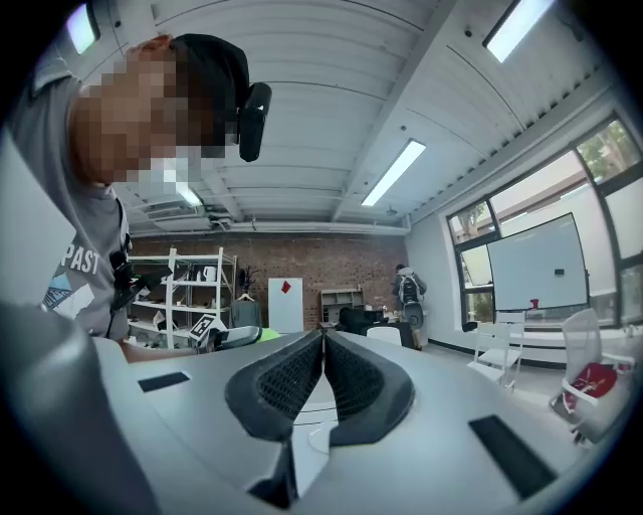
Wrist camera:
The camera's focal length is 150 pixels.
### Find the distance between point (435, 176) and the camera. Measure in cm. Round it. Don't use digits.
one hundred eighty-eight centimetres

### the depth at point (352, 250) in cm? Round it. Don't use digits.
three hundred twenty-one centimetres

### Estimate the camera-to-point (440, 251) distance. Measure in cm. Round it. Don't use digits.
two hundred forty-nine centimetres

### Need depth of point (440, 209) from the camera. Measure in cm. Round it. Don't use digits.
two hundred forty-five centimetres

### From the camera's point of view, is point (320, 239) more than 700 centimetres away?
no

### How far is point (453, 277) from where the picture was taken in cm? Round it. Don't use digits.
two hundred twenty-three centimetres

